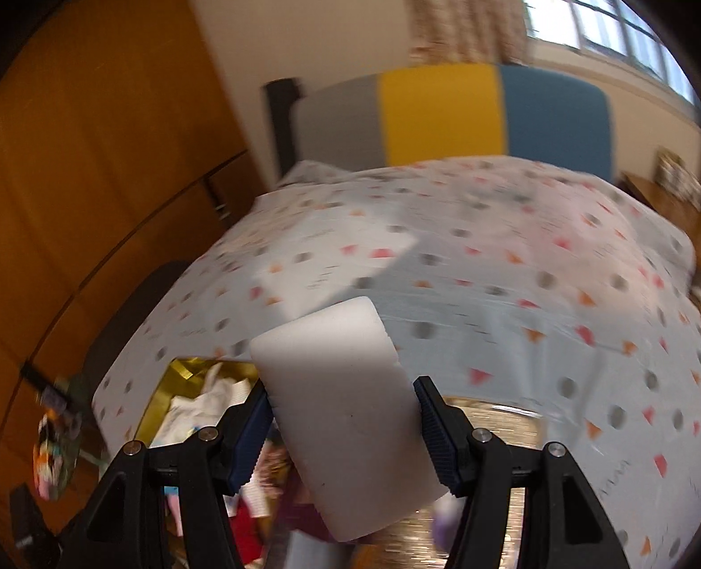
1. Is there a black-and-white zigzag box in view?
nope
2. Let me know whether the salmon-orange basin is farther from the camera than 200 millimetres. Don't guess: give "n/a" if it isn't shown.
n/a
